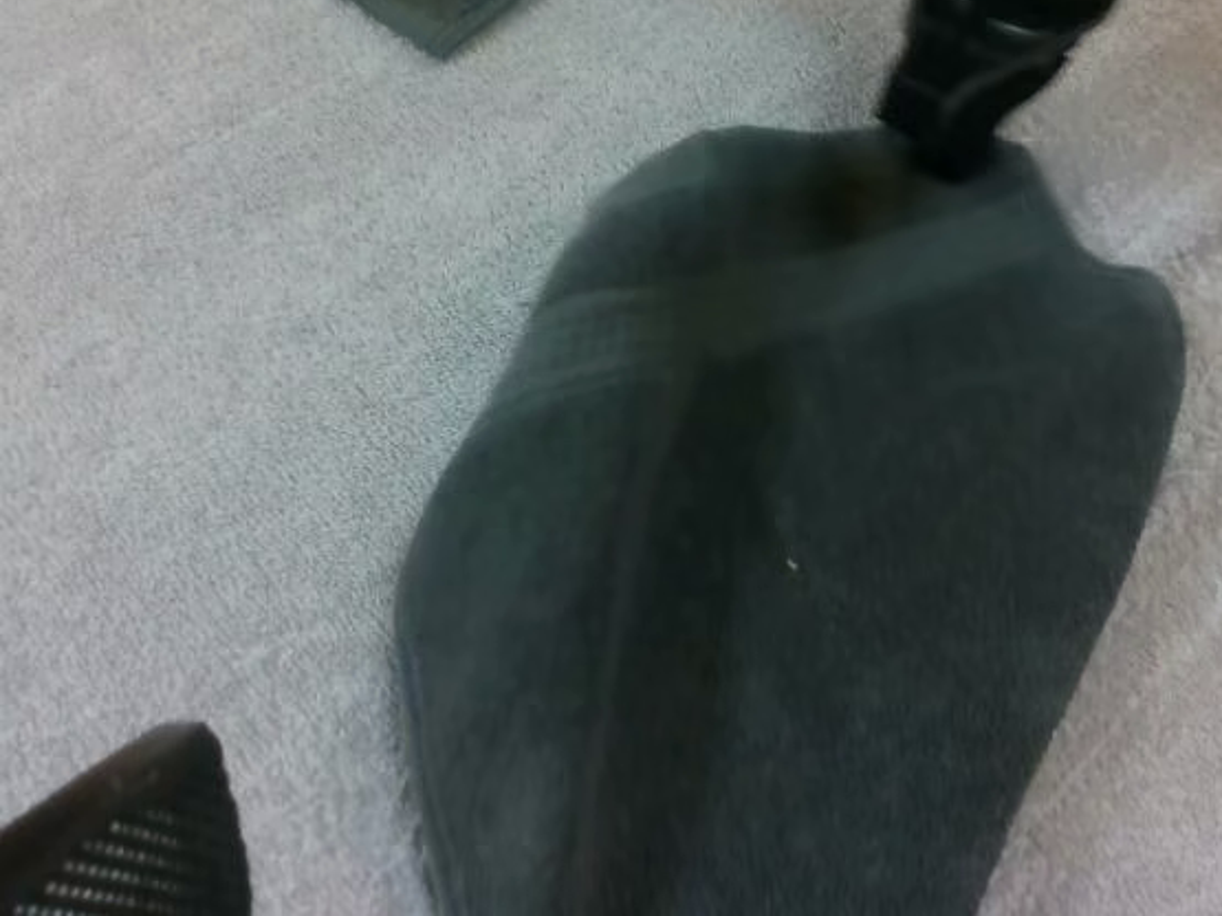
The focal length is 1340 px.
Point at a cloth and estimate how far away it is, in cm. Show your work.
Position in the image: (776, 542)
Opposite edges: (421, 524), (1141, 524)
Span in the image = 1141 - 421 = 720 px
Actual span ≈ 22.4 cm
Depth = focal length · actual span / span in the image = 1340 · 22.4 / 720 = 41.7 cm
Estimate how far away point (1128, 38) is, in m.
0.531
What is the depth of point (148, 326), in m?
0.420
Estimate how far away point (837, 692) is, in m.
0.378
